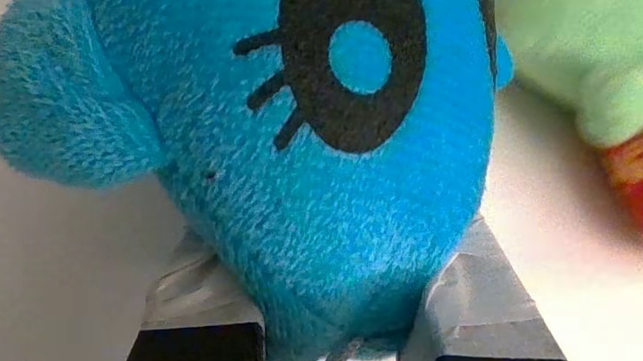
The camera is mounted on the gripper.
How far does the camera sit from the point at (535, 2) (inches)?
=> 9.0 in
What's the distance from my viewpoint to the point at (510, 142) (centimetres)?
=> 23.6 cm
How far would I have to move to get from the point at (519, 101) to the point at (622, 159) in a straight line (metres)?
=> 0.045 m
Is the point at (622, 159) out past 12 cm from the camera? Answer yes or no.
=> yes
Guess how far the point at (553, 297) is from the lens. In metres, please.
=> 0.208 m
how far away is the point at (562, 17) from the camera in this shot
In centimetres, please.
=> 22.4 cm
